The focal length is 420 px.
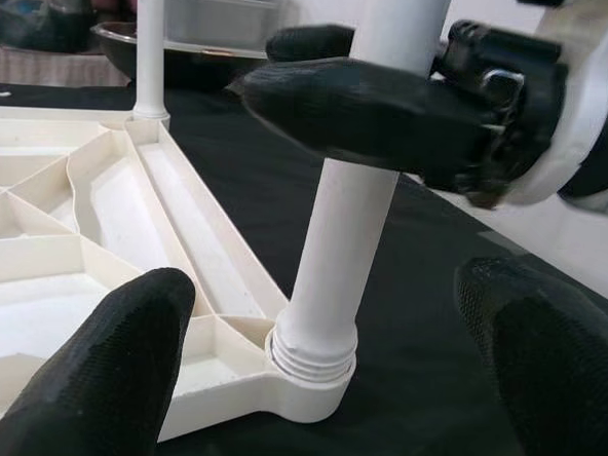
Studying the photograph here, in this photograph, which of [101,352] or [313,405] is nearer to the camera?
[101,352]

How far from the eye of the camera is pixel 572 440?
0.065 meters

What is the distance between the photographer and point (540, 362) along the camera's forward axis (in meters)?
0.073

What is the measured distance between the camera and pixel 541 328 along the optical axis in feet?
0.241

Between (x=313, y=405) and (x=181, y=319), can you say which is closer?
(x=181, y=319)

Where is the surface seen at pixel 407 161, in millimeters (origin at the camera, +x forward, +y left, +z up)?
(142, -35, 22)

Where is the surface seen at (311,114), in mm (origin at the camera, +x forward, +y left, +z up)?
(133, -2, 36)

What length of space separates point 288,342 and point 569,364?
185mm

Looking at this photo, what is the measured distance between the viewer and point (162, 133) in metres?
0.570

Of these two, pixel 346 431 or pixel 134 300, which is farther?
pixel 346 431

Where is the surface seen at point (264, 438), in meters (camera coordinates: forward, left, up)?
(0.235, 0.023, -0.119)

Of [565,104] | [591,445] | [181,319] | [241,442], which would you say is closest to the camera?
[591,445]

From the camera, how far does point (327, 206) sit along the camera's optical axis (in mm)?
203

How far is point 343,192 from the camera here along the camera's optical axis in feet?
0.644

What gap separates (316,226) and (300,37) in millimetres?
88

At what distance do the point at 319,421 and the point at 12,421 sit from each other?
0.223m

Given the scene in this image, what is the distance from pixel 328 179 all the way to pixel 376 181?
2.3cm

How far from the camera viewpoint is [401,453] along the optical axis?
0.254 m

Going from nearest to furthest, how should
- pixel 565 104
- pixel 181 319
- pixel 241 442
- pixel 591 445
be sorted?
pixel 591 445 → pixel 181 319 → pixel 565 104 → pixel 241 442

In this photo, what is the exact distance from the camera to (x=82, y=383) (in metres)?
0.060

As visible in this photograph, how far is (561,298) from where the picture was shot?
0.075 m

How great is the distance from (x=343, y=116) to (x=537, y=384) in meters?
0.090

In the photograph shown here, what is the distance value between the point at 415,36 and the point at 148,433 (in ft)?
0.523
